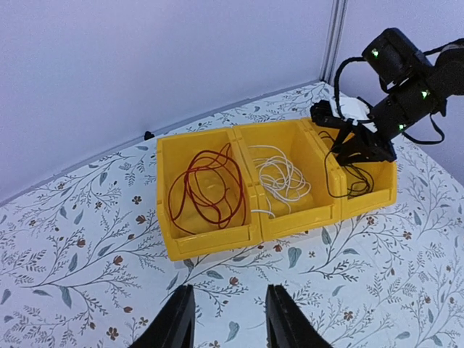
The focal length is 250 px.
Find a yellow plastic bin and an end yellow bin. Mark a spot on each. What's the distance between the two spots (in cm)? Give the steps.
Yellow plastic bin: pixel (176, 150), depth ≈ 37.8 cm
End yellow bin: pixel (384, 172), depth ≈ 35.6 cm
Gap across the image ≈ 34.1 cm
Depth gap = 37.8 − 35.6 = 2.2 cm
Distance = √(gap across the image² + depth gap²) = √(34.1² + 2.2²) = 34.2 cm
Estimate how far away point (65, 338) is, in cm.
22.5
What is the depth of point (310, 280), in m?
0.30
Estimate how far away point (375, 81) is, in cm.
57.7
